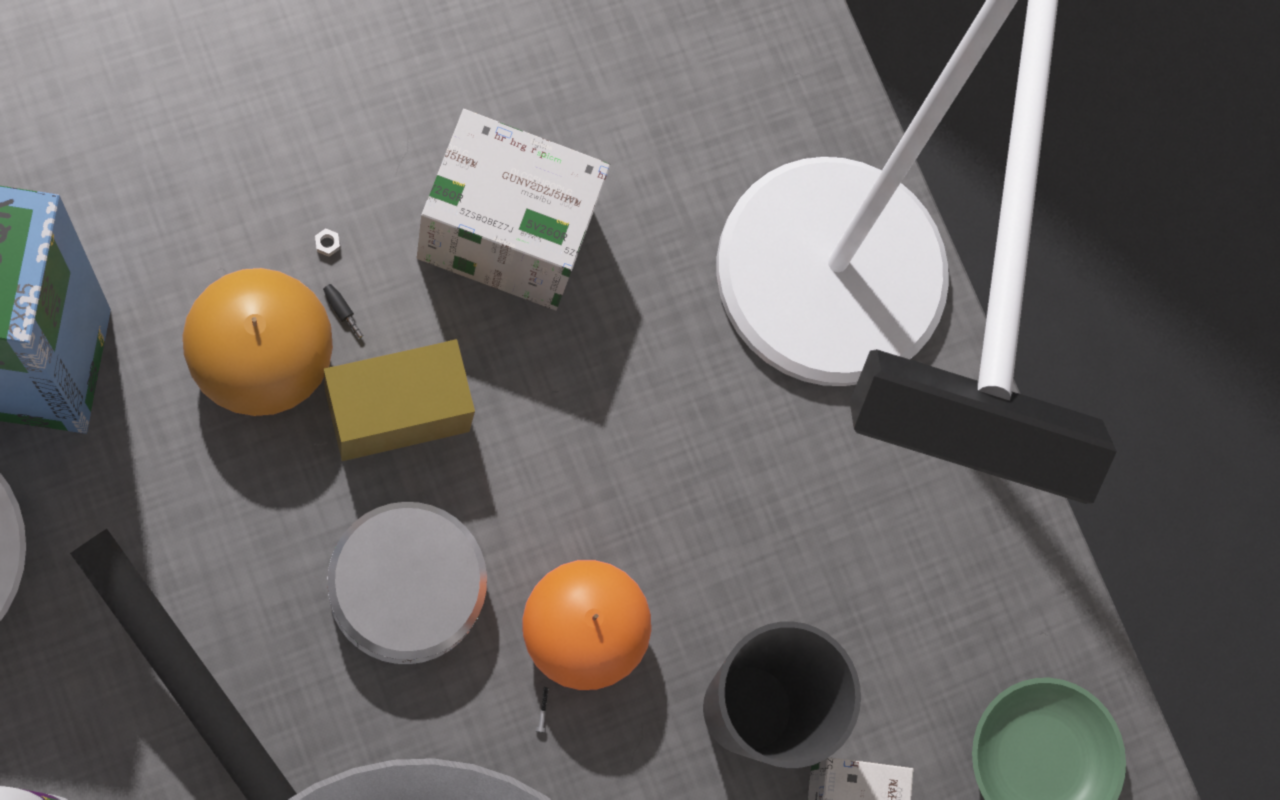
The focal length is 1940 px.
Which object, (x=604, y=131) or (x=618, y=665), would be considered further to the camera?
(x=604, y=131)

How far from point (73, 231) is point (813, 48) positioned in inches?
18.43

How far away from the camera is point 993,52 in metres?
2.092

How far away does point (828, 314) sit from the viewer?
44.09 inches

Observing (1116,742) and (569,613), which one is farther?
(1116,742)

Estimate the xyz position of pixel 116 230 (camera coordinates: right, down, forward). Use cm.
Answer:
(-29.5, -9.5, 108.9)

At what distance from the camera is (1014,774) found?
3.574 ft

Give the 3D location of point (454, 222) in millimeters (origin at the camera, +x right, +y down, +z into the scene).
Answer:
(-99, -95, 1035)

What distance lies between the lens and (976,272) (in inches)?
80.00

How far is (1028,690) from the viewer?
1.091 m

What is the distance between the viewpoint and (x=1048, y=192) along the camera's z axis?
2065 mm

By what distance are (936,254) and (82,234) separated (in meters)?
0.490

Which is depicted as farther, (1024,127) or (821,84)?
(821,84)

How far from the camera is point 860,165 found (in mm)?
1145

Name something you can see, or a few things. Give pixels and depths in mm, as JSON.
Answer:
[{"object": "bolt", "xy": [543, 712], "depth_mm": 1059}, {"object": "plug", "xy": [341, 308], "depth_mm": 1089}]

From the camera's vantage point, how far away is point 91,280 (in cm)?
100.4

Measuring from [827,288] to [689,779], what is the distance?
11.47 inches

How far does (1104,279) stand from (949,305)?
3.130 feet
